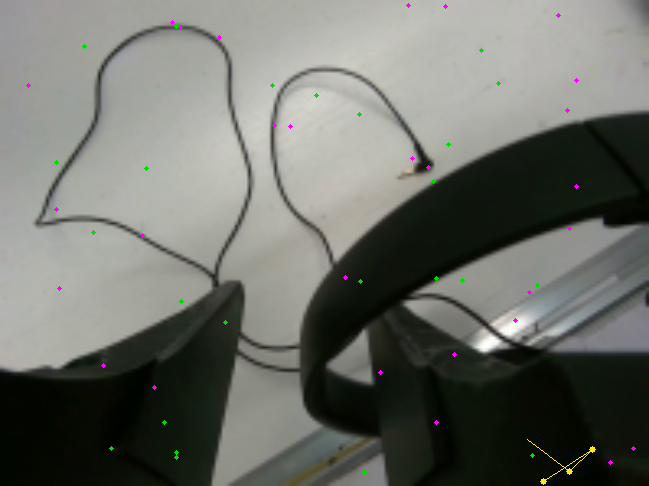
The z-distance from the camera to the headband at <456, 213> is three inches.
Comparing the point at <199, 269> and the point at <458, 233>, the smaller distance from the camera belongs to the point at <458, 233>.
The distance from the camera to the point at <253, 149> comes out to thirteen inches.
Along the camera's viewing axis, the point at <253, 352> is twelve inches out.
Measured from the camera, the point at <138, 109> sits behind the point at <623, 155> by ten inches.
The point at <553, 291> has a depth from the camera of twelve inches.
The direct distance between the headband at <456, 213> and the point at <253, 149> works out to eleven inches.
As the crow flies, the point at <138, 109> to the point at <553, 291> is fourteen inches.
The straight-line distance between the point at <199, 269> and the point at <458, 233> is ten inches.
